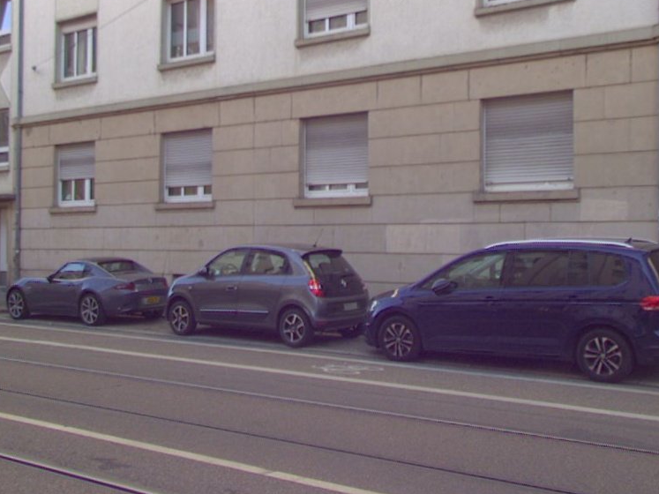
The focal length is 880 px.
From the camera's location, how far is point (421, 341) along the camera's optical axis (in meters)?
11.8

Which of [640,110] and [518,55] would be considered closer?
[640,110]

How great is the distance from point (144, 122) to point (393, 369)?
11.9 meters

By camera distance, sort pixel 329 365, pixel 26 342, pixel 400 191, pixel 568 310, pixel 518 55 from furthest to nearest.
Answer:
pixel 400 191 → pixel 518 55 → pixel 26 342 → pixel 329 365 → pixel 568 310

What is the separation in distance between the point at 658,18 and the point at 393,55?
4.88 metres

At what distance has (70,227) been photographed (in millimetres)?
22565

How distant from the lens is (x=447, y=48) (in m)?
16.1

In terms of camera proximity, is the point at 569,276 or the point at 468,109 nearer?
the point at 569,276

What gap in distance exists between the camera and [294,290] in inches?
528

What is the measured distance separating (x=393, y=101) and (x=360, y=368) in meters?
6.98

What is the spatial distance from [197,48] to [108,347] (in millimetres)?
9490

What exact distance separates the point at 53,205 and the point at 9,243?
2.19 meters

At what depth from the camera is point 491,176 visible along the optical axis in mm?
15797

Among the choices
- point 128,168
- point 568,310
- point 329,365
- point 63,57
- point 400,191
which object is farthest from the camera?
point 63,57

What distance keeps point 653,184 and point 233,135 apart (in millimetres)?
8999

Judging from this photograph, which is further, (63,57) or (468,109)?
(63,57)

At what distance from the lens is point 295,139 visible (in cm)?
1817

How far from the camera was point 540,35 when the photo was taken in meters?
15.0

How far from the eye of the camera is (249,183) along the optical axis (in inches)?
744

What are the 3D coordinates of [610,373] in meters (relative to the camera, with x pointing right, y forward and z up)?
(3.27, 10.46, -1.43)

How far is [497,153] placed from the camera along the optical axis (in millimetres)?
15741

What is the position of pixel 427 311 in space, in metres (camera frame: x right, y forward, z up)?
(1.29, 11.82, -0.83)

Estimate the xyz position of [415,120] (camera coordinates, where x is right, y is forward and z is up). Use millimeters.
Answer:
(1589, 16506, 2313)
